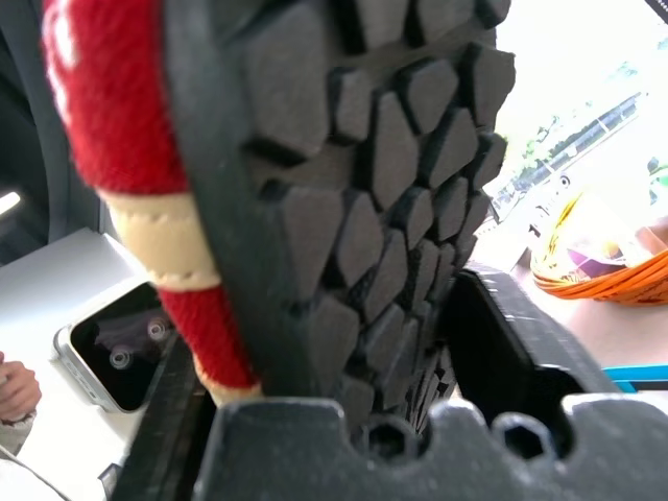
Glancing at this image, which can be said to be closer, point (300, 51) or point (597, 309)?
point (300, 51)

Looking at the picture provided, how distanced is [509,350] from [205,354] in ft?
0.158

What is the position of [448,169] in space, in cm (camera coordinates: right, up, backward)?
(2.1, 1.4, -7.1)

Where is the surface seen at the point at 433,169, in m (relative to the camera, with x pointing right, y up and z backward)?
(0.017, 0.013, -0.068)

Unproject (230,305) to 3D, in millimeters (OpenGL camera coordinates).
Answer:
(-14, -8, -58)

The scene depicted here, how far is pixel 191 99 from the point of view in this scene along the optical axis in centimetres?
4.5

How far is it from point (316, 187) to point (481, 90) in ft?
0.122

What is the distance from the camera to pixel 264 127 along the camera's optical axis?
47 millimetres

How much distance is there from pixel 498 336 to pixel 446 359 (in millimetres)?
28

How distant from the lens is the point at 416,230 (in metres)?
0.069

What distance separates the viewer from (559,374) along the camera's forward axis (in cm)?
6.1

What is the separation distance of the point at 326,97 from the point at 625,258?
0.333m

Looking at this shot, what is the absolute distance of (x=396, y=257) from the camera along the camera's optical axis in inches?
2.67

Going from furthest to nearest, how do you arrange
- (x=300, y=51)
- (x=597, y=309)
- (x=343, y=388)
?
(x=597, y=309) > (x=343, y=388) > (x=300, y=51)

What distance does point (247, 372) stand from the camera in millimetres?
63

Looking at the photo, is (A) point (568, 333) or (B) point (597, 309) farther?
(B) point (597, 309)

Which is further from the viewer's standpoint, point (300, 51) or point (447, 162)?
point (447, 162)

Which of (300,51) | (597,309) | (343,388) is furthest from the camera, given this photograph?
(597,309)

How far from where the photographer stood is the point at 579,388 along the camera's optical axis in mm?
61

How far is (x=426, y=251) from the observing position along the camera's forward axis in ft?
0.234

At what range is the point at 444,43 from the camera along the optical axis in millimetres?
65

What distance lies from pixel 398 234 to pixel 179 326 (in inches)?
1.46

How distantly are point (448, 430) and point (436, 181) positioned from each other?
39 millimetres
